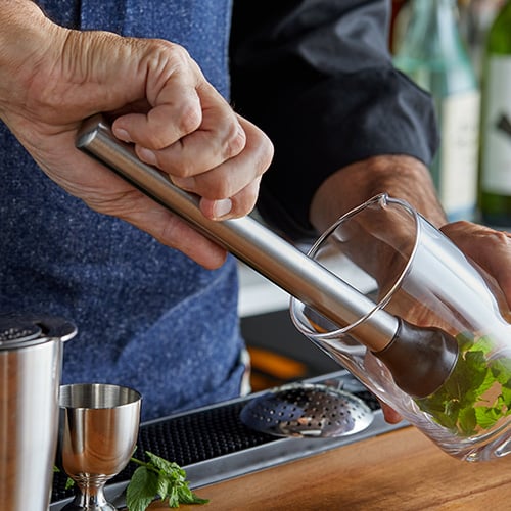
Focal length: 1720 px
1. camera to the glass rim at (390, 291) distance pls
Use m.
0.87m
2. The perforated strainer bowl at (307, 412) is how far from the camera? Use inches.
41in
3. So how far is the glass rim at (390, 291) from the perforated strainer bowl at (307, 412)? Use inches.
7in
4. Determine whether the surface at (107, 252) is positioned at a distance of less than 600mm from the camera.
No
